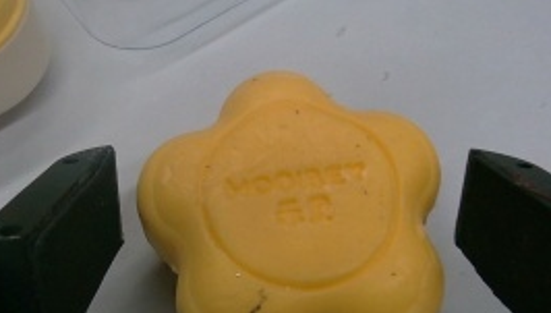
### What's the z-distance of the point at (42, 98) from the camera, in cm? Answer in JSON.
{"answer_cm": 13.2}

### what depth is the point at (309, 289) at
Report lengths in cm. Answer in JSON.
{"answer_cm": 7.7}

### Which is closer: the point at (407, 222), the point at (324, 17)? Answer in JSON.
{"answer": "point at (407, 222)"}

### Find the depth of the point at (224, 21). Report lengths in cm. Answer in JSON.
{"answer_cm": 15.0}

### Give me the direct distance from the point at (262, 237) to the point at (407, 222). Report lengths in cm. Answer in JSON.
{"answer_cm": 2.7}

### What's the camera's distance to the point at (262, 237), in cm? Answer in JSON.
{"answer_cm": 8.0}

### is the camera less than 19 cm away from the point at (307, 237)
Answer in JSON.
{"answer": true}

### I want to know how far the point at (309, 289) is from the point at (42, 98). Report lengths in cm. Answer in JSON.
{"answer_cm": 10.2}

